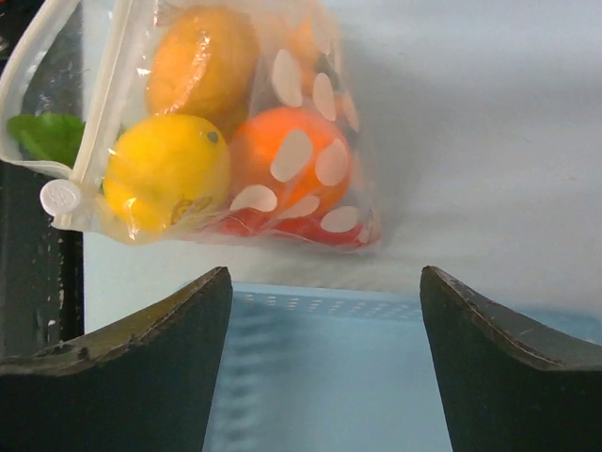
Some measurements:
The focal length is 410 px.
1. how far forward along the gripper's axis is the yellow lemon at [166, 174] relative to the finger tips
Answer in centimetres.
5.7 centimetres.
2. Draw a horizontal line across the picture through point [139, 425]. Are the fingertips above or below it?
Above.
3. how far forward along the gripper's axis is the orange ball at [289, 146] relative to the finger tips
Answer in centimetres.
9.1 centimetres.
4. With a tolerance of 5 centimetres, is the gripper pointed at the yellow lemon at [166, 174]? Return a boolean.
False
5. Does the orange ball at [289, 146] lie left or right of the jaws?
Left.
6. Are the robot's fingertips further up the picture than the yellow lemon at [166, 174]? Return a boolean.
False.
